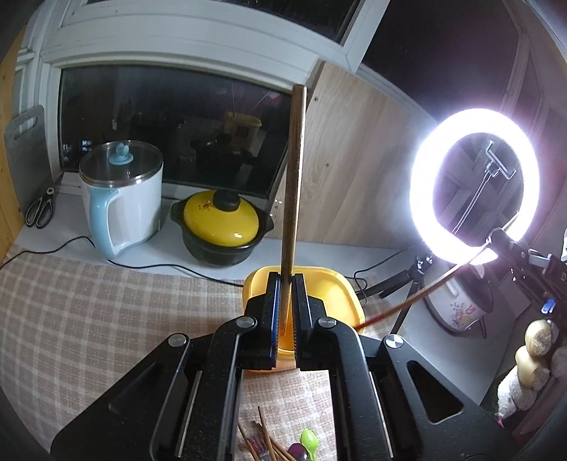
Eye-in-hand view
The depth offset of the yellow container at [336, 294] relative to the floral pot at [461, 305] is -12.6 cm.
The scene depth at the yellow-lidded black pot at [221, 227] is 34.8 cm.
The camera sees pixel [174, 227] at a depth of 42.1 cm.
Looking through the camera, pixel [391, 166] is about 49.5 cm away.
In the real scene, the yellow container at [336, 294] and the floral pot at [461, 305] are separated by 43.4 cm, point to point.
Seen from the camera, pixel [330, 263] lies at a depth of 52.6 cm.
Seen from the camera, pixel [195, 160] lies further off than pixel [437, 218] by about 19.9 cm.
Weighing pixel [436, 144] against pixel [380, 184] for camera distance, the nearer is pixel [436, 144].
